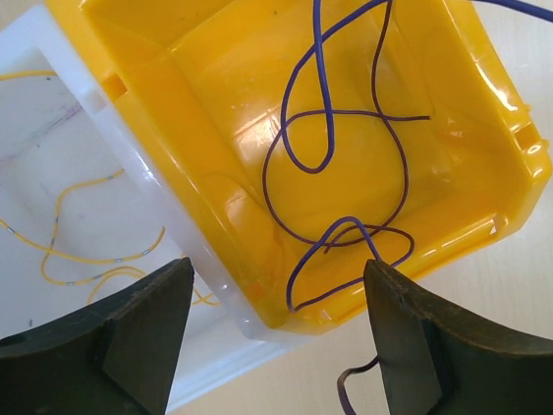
Q1. Say the depth of the spot at (103, 91).
a) 8.9 centimetres
b) 13.8 centimetres
A1. b

Q2. Which one's further back, the spot at (309, 298) or the spot at (72, 362)?
a) the spot at (72, 362)
b) the spot at (309, 298)
A2. b

Q3. Which object lies further away from the lens, the spot at (95, 309) or the spot at (537, 162)?
a) the spot at (537, 162)
b) the spot at (95, 309)
A3. a

Q4. The spot at (135, 105) vs the spot at (402, 388), which is nearer the lens?
a) the spot at (135, 105)
b) the spot at (402, 388)
A4. b

Q5. Between the spot at (95, 309) and the spot at (103, 91), how far is it?
a) 7.9 centimetres
b) 3.2 centimetres
c) 5.0 centimetres
d) 2.0 centimetres
A5. a

